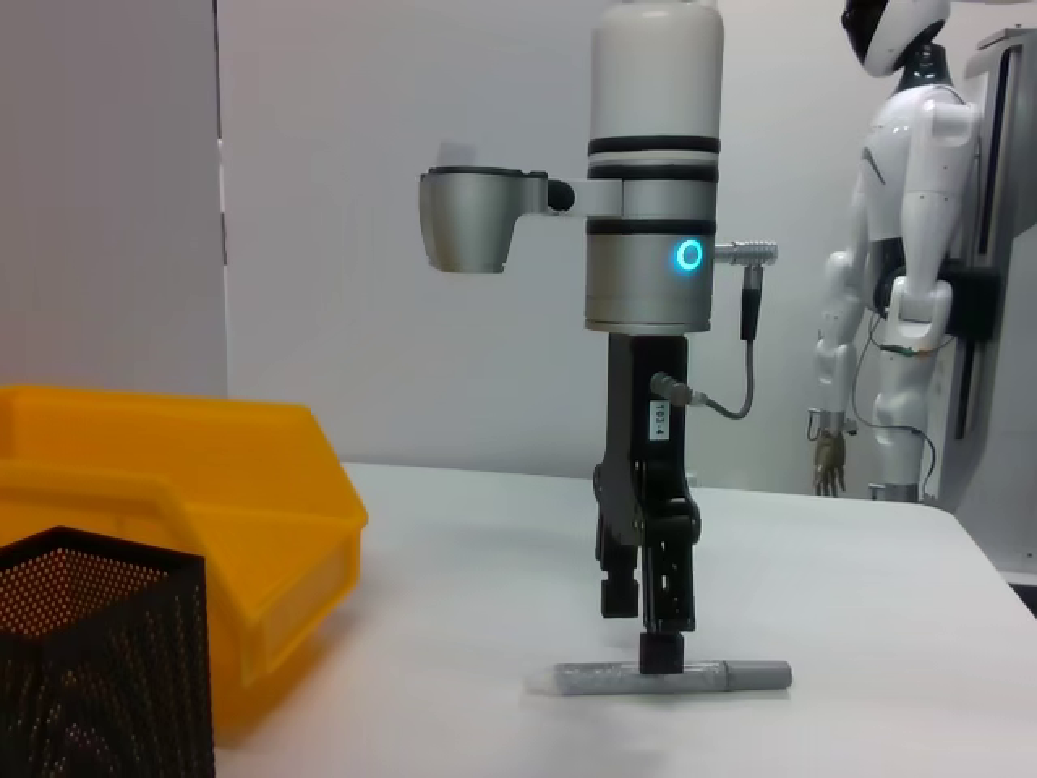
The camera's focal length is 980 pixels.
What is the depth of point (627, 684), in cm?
47.8
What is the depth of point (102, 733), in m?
0.313
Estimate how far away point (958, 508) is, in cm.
197.4
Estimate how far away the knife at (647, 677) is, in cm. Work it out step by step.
True size ~ 12.5 cm
Edge pixels: (535, 680), (791, 675)
Size in pixels = sqrt((791 - 535)**2 + (680 - 675)**2) = 256 px
Distance = focal length * true size / size in pixels = 980 * 12.5 / 256 = 47.9 cm
